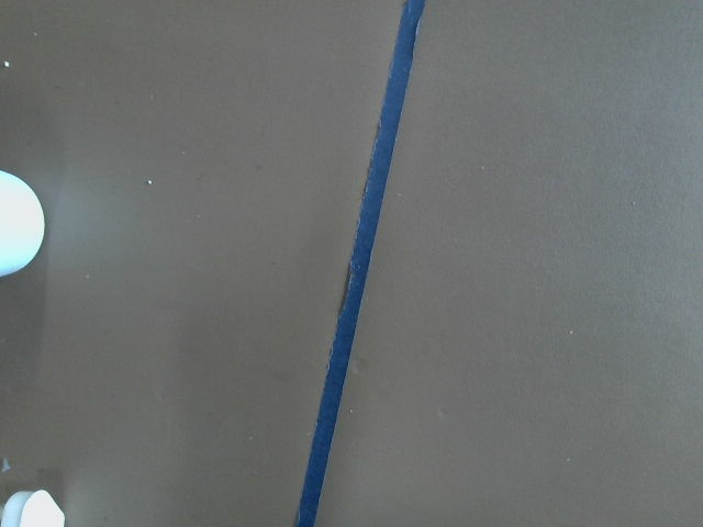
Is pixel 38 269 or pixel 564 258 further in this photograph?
pixel 38 269

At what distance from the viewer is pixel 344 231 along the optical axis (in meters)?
0.260

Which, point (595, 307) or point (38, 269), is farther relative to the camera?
point (38, 269)

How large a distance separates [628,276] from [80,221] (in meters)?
0.285

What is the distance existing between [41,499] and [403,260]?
23.4cm

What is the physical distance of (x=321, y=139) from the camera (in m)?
0.259

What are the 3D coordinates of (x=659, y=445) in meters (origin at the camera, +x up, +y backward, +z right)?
(-0.089, -0.246, 0.149)

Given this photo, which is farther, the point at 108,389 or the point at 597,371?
the point at 108,389

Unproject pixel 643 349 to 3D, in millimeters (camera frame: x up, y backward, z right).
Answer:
(-42, -245, 140)

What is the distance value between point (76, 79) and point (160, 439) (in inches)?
7.92

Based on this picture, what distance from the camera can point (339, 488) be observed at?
10.52 inches

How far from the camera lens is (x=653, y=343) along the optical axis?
24.4 cm

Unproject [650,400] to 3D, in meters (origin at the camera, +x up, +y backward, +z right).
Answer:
(-0.067, -0.246, 0.144)

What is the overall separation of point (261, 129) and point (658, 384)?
0.766 feet

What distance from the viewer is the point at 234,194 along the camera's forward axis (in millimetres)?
266

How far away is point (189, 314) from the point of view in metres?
0.273

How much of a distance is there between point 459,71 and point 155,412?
0.239 meters

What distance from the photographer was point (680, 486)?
0.246 m

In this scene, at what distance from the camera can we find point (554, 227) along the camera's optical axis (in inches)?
9.72

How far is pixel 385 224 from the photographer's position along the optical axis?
257 millimetres

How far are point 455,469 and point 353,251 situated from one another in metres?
0.123
